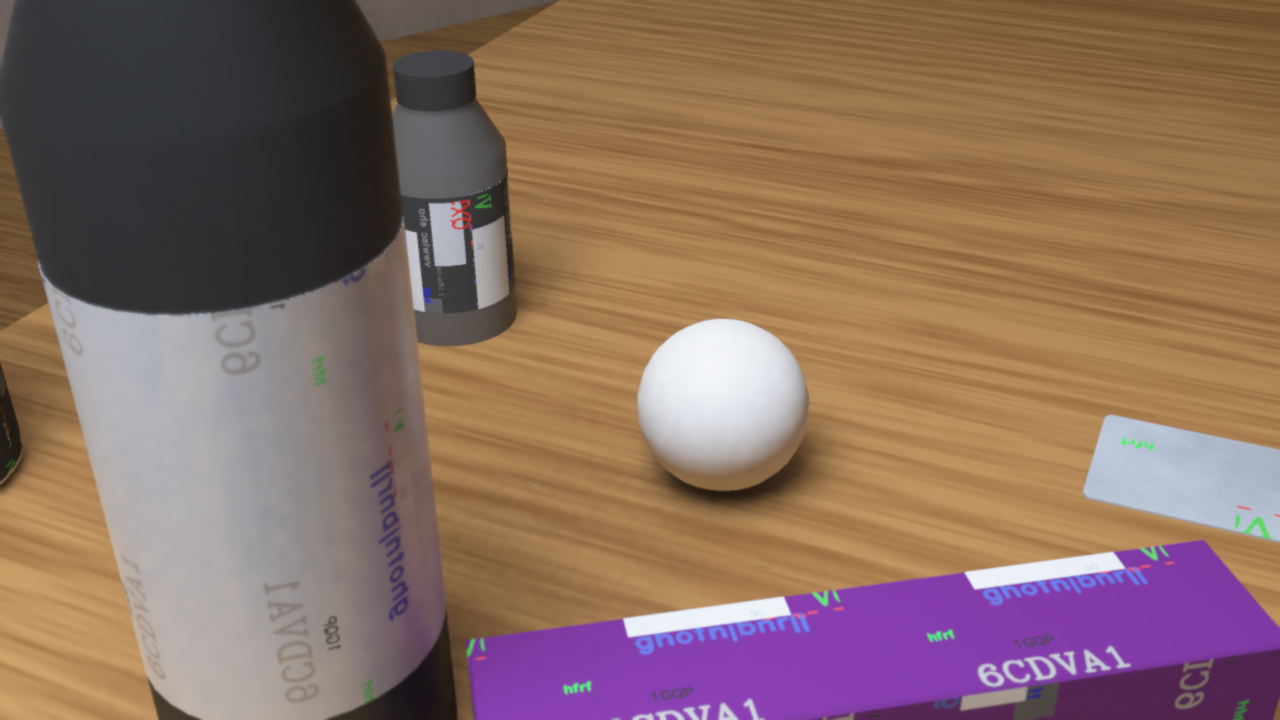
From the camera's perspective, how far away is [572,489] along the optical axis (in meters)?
0.47

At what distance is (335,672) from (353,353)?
8.1 cm

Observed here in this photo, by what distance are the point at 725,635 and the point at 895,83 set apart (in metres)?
0.52

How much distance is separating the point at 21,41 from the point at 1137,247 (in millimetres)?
495

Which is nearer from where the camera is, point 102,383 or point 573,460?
point 102,383

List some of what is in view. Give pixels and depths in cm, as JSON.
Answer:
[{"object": "bottle", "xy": [453, 201], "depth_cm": 52.4}]

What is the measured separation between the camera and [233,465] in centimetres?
28.8

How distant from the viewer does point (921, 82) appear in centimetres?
80.7

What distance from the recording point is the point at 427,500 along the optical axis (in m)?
0.33

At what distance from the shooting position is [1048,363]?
538 millimetres

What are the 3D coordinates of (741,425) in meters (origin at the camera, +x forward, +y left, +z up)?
(0.436, -0.032, -0.020)

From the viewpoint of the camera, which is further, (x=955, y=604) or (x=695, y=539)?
(x=695, y=539)

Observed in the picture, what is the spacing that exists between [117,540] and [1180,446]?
1.155 ft

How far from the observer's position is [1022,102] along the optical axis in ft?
2.55

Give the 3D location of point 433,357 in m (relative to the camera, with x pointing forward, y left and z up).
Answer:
(0.548, 0.081, 0.001)

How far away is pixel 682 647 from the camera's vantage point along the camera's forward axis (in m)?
0.35

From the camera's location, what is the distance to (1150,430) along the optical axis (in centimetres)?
49.7

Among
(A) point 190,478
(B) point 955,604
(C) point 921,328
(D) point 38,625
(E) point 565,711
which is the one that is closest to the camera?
(A) point 190,478
